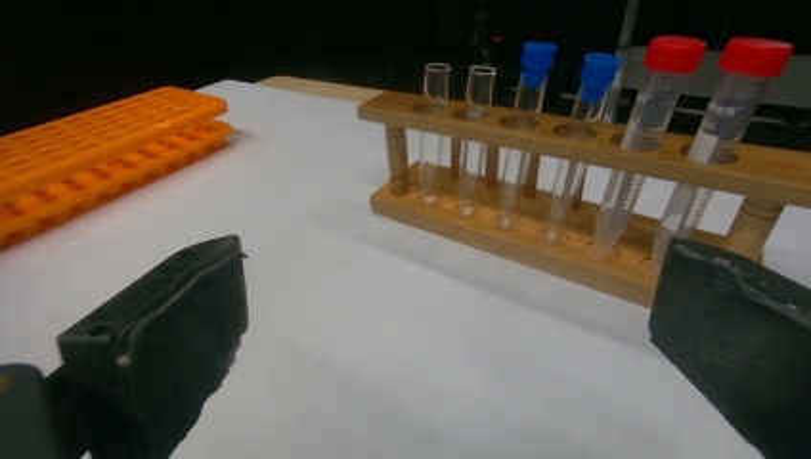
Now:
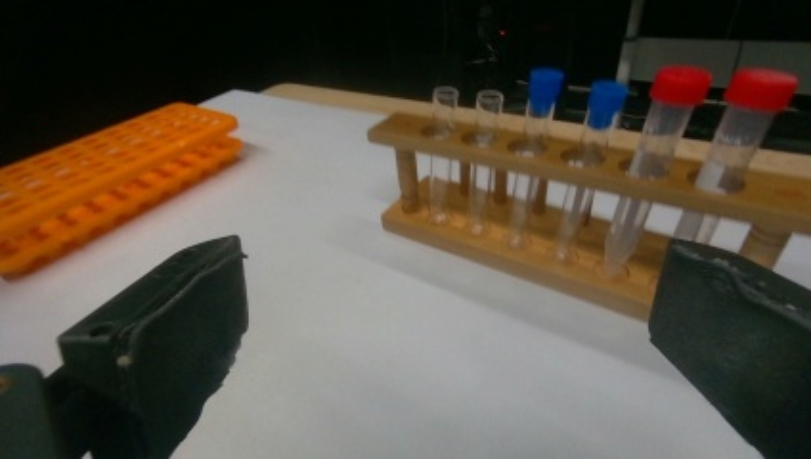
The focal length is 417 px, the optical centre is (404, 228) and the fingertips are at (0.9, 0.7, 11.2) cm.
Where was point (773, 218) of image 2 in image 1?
[766, 189]
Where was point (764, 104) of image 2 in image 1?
[759, 70]
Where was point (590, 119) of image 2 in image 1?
[582, 92]
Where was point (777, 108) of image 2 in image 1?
[771, 76]
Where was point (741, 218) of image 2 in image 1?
[733, 192]
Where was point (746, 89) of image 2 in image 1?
[741, 54]
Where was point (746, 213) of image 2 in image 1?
[739, 184]
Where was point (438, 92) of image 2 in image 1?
[430, 67]
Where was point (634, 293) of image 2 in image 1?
[623, 273]
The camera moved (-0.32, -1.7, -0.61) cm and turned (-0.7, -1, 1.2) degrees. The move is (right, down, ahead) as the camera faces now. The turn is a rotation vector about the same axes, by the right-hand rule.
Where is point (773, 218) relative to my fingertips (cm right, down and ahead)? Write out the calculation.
In image 1: (766, 189)
Lens distortion: small
Without the rotation = (766, 189) rotated by (0.7, 1, -1.2) degrees = (778, 175)
Disparity in y = 175 − 218 = -43 px
Pixels from centre = 175 − 228 = -53 px
Depth = (focal length × move down − pixels from centre × move ahead) ÷ disparity = (417 × (-1.7) − (-53) × (-0.61)) ÷ (-43) = (-708.9 − 32.33) ÷ (-43) = -741.23 ÷ (-43) = 17.2 cm
Right of the camera ≈ 15.4 cm
Down from the camera ≈ -0.4 cm
Offset = (right, down, depth) − fingertips = (15.4, -0.4, 17.2) − (0.9, 0.7, 11.2) = (14.5, -1.1, 6.0) cm
Is that point where the fingertips would close? no
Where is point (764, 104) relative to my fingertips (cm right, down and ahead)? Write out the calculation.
In image 1: (759, 70)
Lens distortion: small
Without the rotation = (759, 70) rotated by (0.7, 1, -1.2) degrees = (770, 54)
Disparity in y = 54 − 104 = -50 px
Pixels from centre = 54 − 228 = -174 px
Depth = (focal length × move down − pixels from centre × move ahead) ÷ disparity = (417 × (-1.7) − (-174) × (-0.61)) ÷ (-50) = (-708.9 − 106.14) ÷ (-50) = -815.04 ÷ (-50) = 16.3 cm
Right of the camera = (x − centre x) × depth ÷ focal length = (764 − 404) × 16.3 ÷ 417 = 14.1 cm
Down from the camera = (y − centre y) × depth ÷ focal length = (104 − 228) × 16.3 ÷ 417 = -4.8 cm
Offset = (right, down, depth) − fingertips = (14.1, -4.8, 16.3) − (0.9, 0.7, 11.2) = (13.2, -5.5, 5.1) cm
Is that point where the fingertips would close? no
